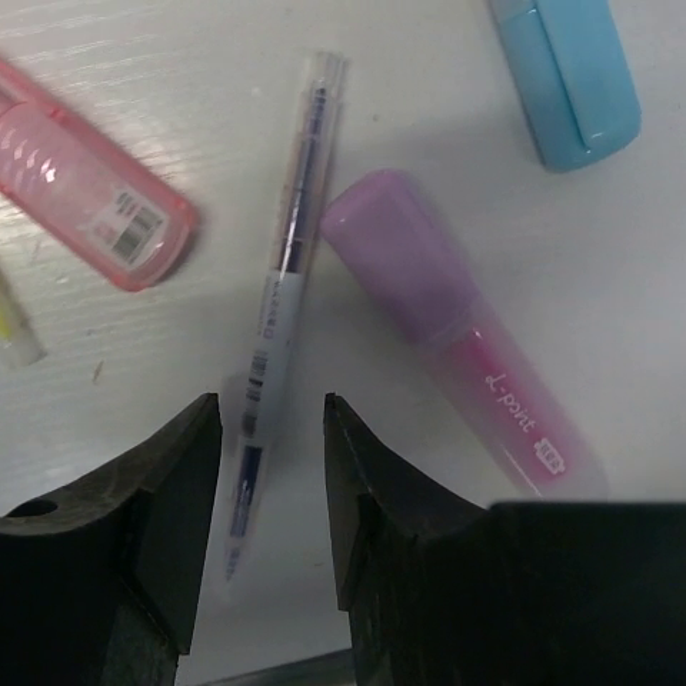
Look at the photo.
How long is the pen near (297, 232) physically (cm)? Leave out the unit.

15.0

Distance from the pen near (297, 232) to the pink marker near (380, 229) (cm)? Leave out the unit.

2.2

Please tell me the depth of the pink marker near (380, 229) as seen from the camera. In cm, please. Leave out the unit.

13.5

